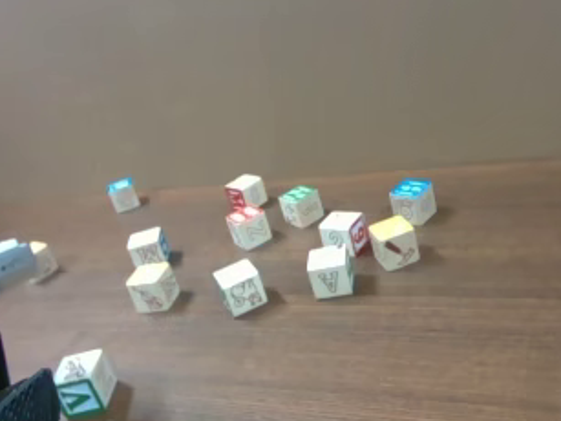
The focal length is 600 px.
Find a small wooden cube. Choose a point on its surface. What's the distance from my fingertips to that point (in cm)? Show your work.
Where the fingertips would meet: pixel (344, 408), depth ≈ 9.5 cm
Small wooden cube: pixel (84, 374), depth ≈ 38.7 cm
Ahead = object depth − fingertip depth = 38.7 − 9.5 = 29.2 cm
Right of the fingertips ≈ -17.0 cm
Down from the fingertips ≈ 8.6 cm
Total distance = √(ahead² + right² + down²) = √(29.2² + (-17.0)² + 8.6²) = 34.9 cm
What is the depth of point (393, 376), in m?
0.365
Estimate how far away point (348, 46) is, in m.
0.607
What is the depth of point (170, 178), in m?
0.759
